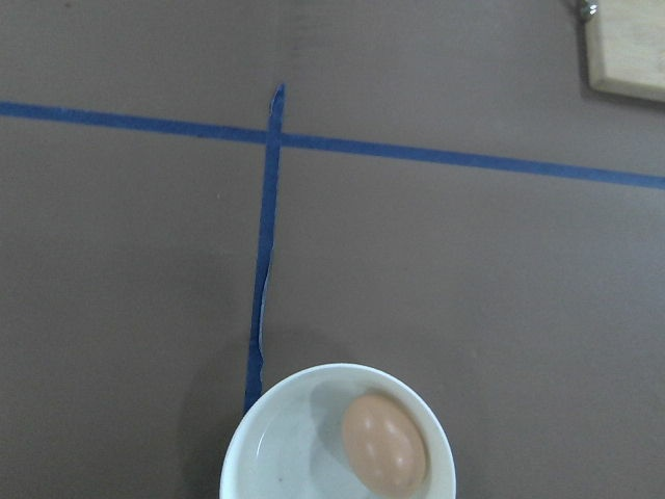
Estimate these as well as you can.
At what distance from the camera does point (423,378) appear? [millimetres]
311 mm

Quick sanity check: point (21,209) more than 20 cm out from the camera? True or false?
true

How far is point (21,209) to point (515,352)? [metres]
0.327 m

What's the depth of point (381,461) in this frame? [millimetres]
260 mm

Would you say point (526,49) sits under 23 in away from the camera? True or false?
true

